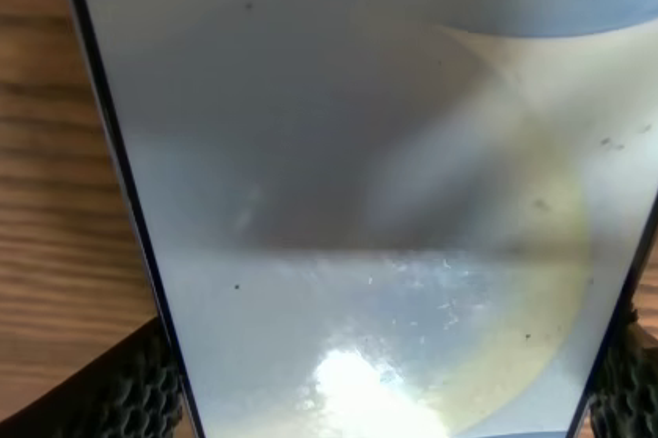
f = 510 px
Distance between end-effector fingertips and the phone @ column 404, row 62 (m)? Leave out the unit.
0.056

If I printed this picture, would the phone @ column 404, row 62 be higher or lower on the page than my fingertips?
higher

